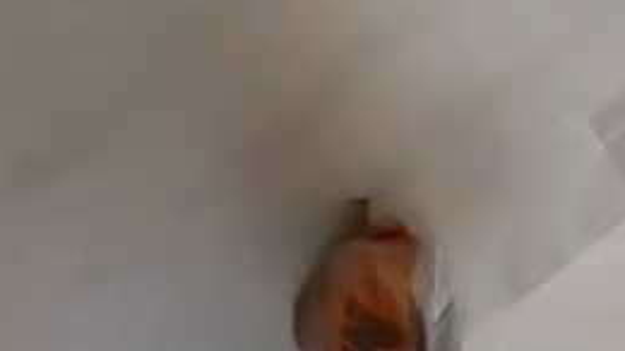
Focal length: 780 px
Operator: Could you estimate how far the spot at (236, 332) is from the camera?
Robot: approx. 19.0 cm
Operator: The spot at (162, 159) and the spot at (236, 332): distance?
Robot: approx. 4.6 cm
Operator: depth from camera for the spot at (131, 304)
Robot: approx. 18.7 cm
